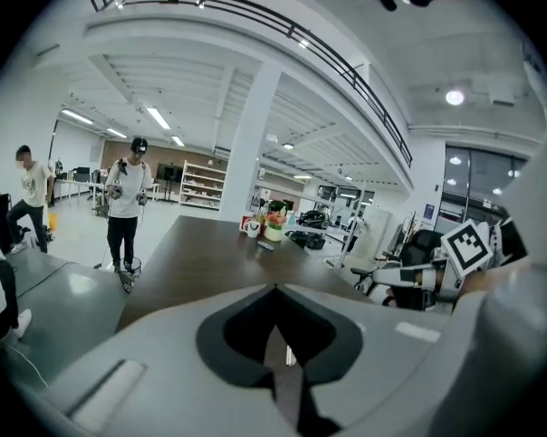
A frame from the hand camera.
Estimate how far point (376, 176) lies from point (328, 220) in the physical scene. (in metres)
3.476 m.
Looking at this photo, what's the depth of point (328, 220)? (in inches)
71.3 in.
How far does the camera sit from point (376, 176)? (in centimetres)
371.8 cm.
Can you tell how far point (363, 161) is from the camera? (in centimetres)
303.5 cm.
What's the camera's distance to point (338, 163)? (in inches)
151.0 in.
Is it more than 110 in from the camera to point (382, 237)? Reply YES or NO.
YES.
